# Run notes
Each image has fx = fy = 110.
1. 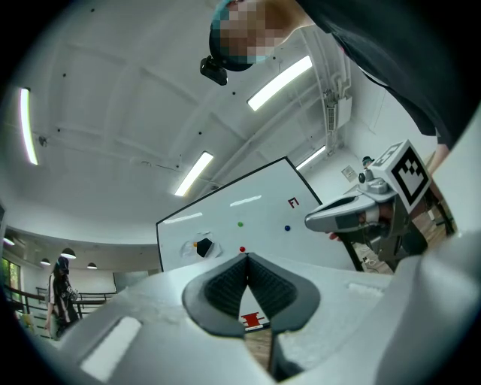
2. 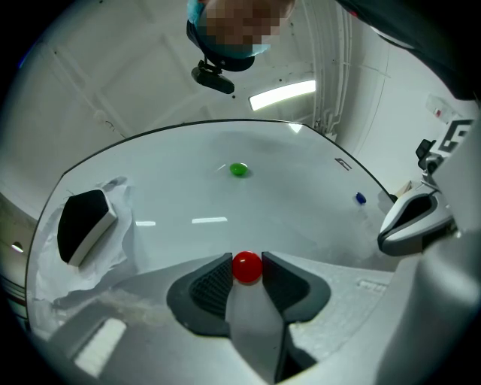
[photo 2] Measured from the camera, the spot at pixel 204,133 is twenty-nine centimetres away.
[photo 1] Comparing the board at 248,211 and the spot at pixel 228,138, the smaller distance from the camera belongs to the board at 248,211.
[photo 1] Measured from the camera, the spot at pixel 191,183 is two hundred nineteen centimetres away.
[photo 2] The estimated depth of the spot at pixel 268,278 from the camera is nine centimetres.
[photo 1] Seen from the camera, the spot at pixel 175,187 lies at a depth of three hundred one centimetres.
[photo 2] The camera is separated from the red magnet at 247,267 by ten centimetres.
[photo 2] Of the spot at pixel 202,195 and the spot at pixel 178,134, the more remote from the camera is the spot at pixel 178,134.
